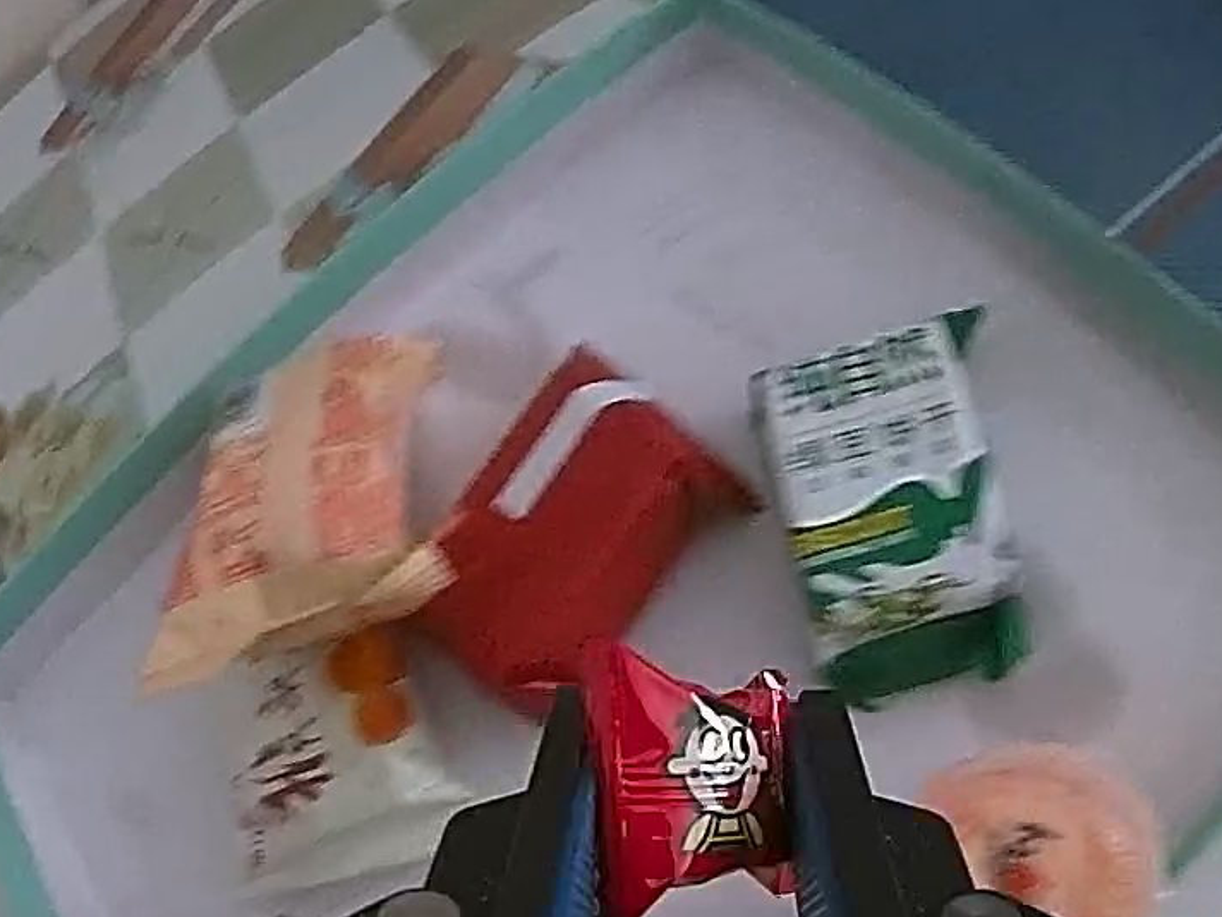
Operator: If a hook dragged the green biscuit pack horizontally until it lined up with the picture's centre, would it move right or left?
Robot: left
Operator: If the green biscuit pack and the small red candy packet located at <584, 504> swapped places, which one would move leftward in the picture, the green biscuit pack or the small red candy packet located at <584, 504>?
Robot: the green biscuit pack
